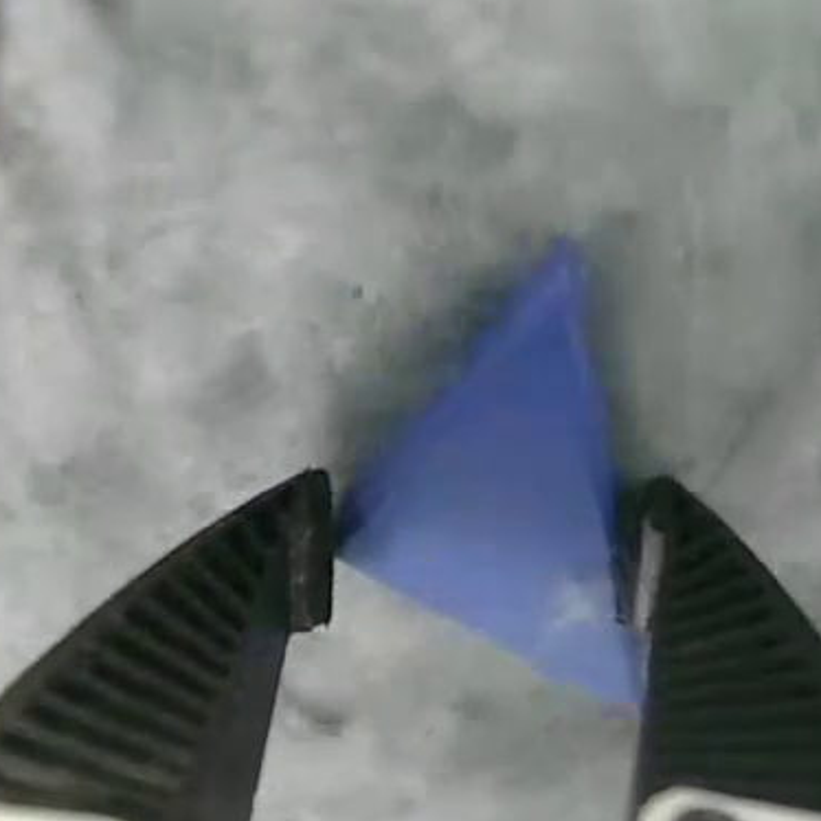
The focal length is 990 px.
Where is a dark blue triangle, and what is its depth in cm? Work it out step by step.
Pixel: (481, 514)
Opposite edges: (344, 509), (613, 472)
Size in the image = √((613 - 344)² + (509 - 472)²) = 272 px
Actual size ≈ 3.2 cm
Depth = focal length × actual size / size in the image = 990 × 3.2 / 272 = 11.6 cm
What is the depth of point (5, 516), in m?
0.129
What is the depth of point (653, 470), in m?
0.115
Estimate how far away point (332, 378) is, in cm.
11.4
